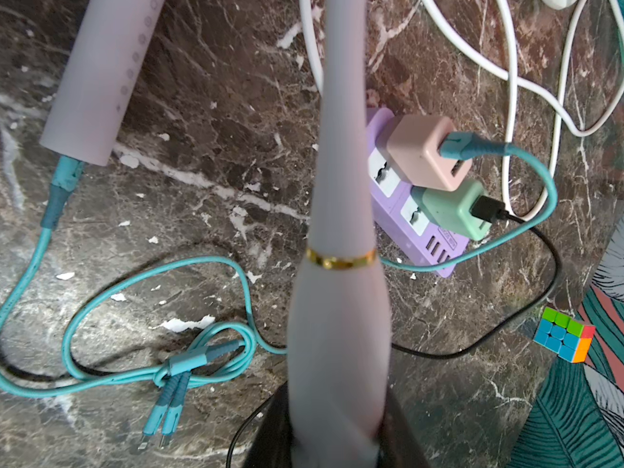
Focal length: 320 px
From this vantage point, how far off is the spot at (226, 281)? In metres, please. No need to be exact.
Its depth is about 0.21 metres.
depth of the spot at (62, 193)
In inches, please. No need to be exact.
Approximately 6 inches.
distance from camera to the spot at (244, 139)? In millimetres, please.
It's 194 millimetres away.
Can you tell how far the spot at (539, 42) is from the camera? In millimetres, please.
Approximately 323 millimetres.
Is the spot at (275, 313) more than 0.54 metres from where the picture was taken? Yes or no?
No.
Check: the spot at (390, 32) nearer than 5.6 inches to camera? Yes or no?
No.
